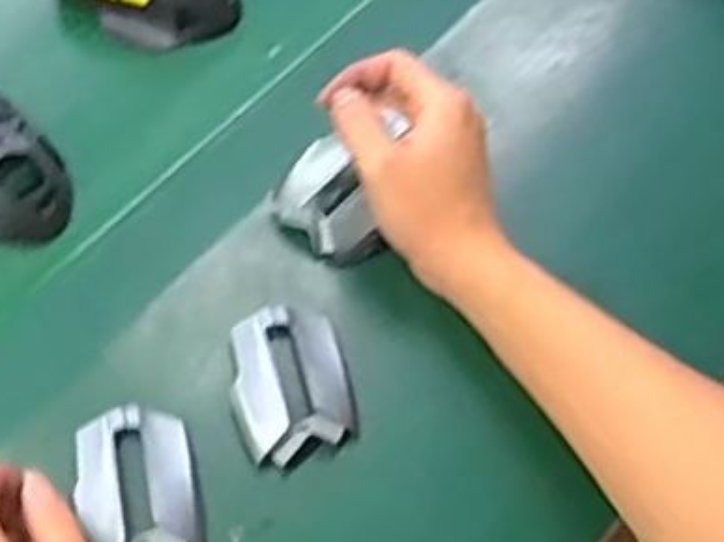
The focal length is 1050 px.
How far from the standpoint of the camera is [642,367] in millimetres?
476

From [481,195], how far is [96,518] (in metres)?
0.24

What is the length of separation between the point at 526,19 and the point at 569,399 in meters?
0.28

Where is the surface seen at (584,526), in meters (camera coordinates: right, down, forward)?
(0.105, 0.122, 0.496)

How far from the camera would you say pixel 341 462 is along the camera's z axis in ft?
1.67

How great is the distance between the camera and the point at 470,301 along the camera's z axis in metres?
0.52

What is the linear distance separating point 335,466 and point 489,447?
0.08m

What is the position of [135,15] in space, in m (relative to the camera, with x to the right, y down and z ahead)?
(-0.134, -0.147, 0.628)

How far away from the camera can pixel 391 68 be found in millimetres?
554

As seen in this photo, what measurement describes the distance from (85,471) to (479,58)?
1.112 feet

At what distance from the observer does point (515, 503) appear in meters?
0.51

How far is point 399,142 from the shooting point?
531mm

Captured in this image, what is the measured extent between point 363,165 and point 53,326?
349 mm

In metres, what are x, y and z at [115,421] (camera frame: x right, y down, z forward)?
(-0.120, 0.073, 0.497)

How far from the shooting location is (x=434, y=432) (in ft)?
1.71

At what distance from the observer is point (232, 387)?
51.0cm

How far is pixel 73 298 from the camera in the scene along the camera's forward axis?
0.79 metres
